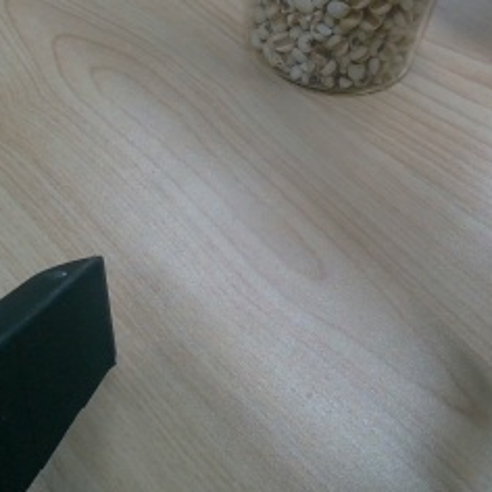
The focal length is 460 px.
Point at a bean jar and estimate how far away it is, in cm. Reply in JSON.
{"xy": [336, 38], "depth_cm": 14.1}
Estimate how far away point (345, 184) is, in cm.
13.8
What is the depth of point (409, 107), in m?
0.159
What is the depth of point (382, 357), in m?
0.111
